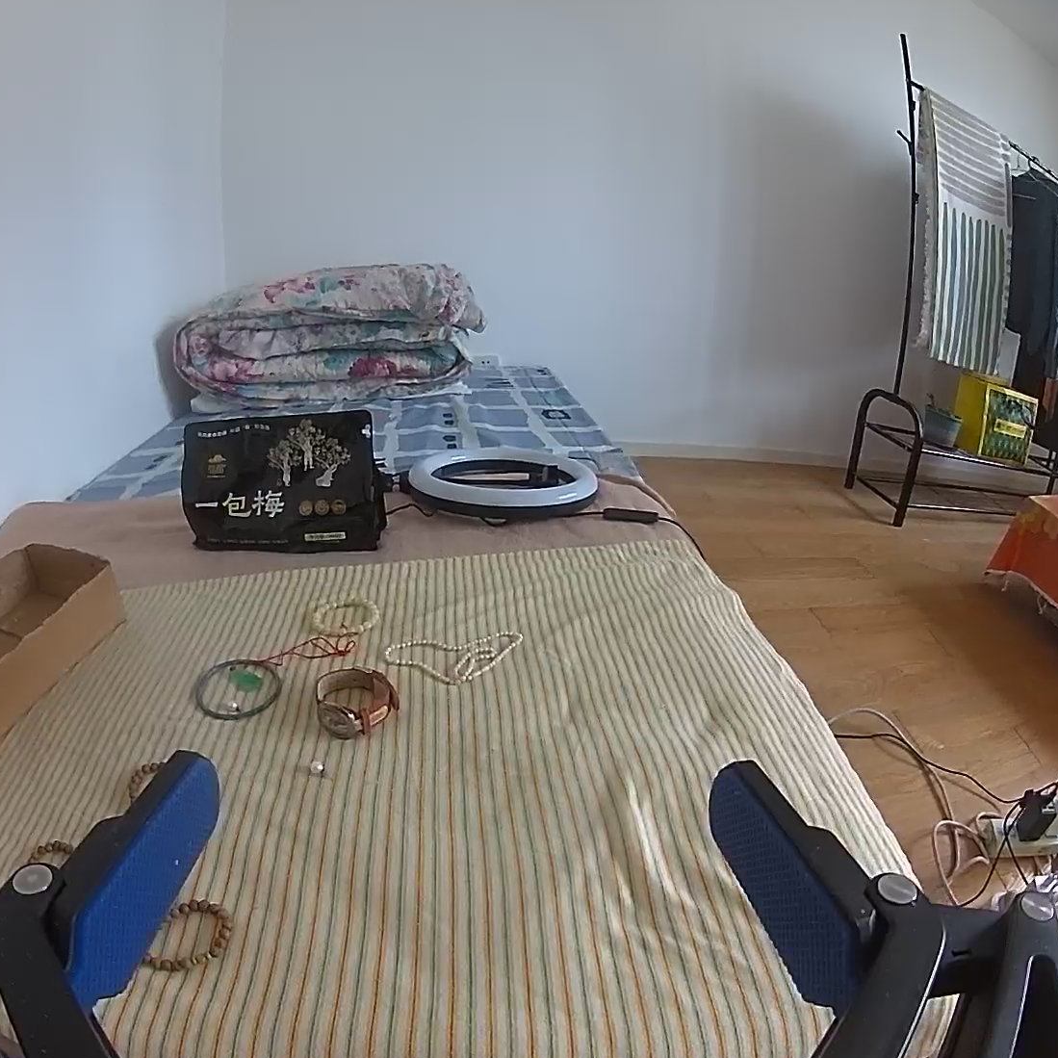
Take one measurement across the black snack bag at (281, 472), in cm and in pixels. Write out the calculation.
Real size ≈ 15.3 cm
Edge pixels: (278, 416), (286, 550)
Size in the image = √((286 - 278)² + (550 - 416)²) = 134 px
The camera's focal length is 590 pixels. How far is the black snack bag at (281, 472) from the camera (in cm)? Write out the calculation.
Depth = focal length · real size / size in the image = 590 · 15.3 / 134 = 67.4 cm
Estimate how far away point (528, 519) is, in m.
0.716
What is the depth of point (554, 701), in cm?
43.7
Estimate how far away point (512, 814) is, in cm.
34.6
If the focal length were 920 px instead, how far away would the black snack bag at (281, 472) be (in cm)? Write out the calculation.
Depth = focal length · real size / size in the image = 920 · 15.3 / 134 = 105.0 cm
